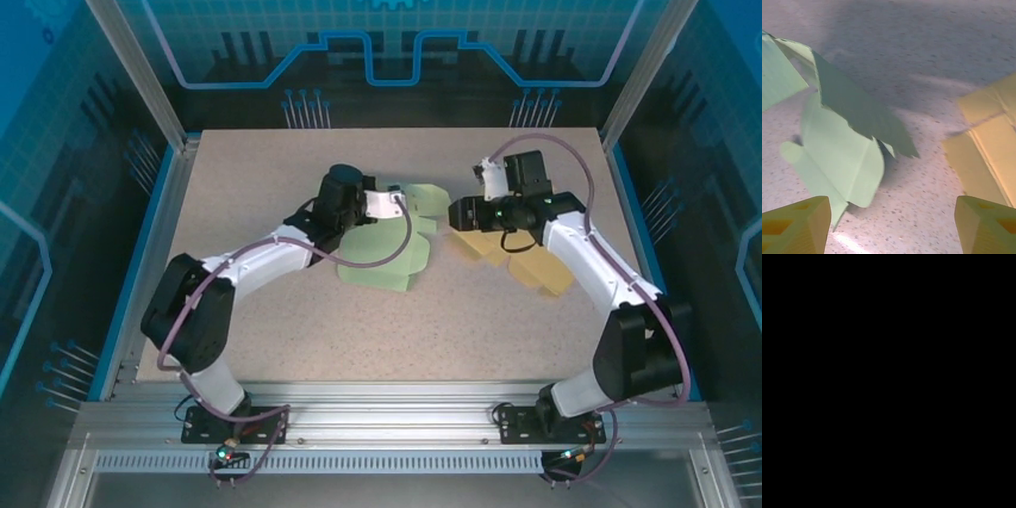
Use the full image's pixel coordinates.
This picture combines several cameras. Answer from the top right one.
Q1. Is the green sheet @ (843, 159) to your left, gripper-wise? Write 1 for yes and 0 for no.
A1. 1

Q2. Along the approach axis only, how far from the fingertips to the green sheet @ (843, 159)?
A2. About 191 millimeters, forward only.

